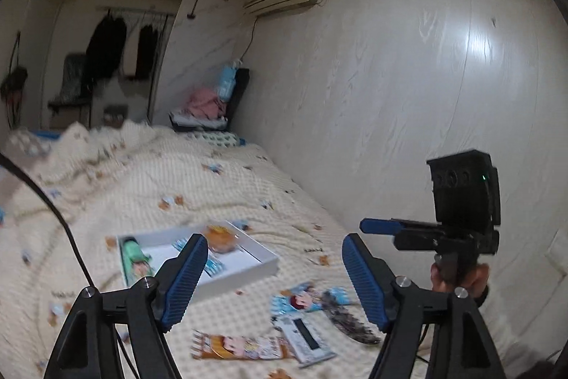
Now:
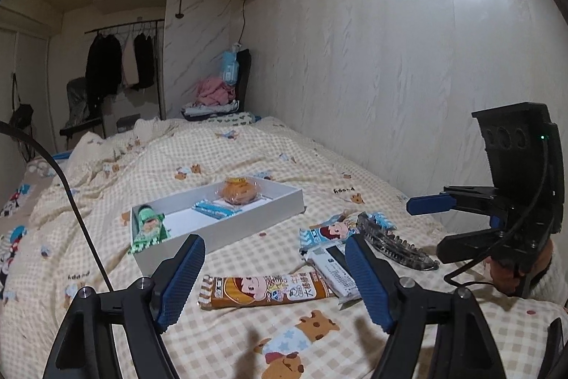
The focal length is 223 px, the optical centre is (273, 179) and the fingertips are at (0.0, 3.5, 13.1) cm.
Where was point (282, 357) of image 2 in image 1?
out of view
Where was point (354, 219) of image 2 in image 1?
[318, 293]
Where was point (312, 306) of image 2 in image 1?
[278, 365]
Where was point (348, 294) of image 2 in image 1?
[305, 361]
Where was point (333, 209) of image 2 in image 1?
[302, 275]
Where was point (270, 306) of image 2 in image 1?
[246, 361]
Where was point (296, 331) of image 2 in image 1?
out of view
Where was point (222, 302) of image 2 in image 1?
[210, 356]
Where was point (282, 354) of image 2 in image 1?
out of view
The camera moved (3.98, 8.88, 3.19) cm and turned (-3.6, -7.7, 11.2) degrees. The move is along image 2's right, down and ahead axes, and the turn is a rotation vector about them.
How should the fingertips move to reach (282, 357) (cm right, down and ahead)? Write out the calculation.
Match in image 1: out of view, so can't triangulate
Depth: about 12.7 cm
Right of the camera: about 0.7 cm
Down from the camera: about 13.3 cm
Offset = (right, down, depth) - fingertips = (0.7, 13.3, 12.7) - (0.0, 3.5, 13.1) = (0.7, 9.8, -0.4) cm
Would the fingertips close on that exact spot? no
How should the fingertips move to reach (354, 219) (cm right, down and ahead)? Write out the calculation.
Match in image 1: (318, 293)
Lens distortion: too large to triangulate
Depth: about 30.0 cm
Right of the camera: about 11.5 cm
Down from the camera: about 5.6 cm
Offset = (right, down, depth) - fingertips = (11.5, 5.6, 30.0) - (0.0, 3.5, 13.1) = (11.5, 2.1, 16.9) cm
Would the fingertips close on that exact spot? no
